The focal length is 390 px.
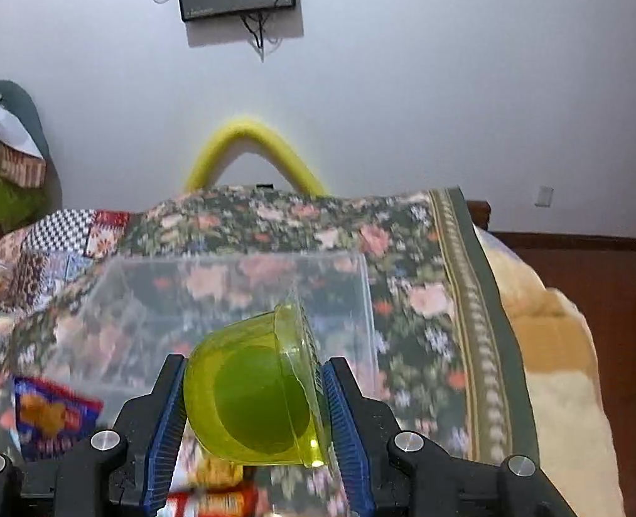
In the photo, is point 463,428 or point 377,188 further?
point 377,188

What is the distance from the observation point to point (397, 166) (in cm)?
144.7

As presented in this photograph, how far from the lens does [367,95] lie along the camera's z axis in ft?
4.268

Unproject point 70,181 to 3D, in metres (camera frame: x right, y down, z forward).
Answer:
(-1.083, -0.361, 1.452)

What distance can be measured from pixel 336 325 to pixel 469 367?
138mm

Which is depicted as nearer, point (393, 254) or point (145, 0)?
point (393, 254)

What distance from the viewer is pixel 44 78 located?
3.921ft

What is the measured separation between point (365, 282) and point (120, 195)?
1501 millimetres

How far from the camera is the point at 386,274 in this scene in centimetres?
47.4

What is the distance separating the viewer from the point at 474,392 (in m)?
0.300

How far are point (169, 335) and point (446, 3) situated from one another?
136.6 cm

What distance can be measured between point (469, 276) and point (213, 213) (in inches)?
16.11

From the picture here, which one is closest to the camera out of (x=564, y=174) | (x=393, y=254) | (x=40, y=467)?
(x=40, y=467)

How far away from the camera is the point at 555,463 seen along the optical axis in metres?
0.236

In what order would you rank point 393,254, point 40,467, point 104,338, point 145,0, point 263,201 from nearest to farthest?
point 40,467 < point 104,338 < point 393,254 < point 263,201 < point 145,0

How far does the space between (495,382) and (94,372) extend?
0.355 meters

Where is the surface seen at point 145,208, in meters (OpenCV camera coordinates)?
(-0.729, -0.222, 1.534)

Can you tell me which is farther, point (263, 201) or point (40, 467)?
point (263, 201)

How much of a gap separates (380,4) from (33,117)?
1424mm

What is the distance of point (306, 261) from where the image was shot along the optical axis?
0.354m

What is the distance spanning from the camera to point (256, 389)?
0.320ft

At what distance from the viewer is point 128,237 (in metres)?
0.594

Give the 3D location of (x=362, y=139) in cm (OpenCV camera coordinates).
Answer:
(17.4, -43.7, 139.3)
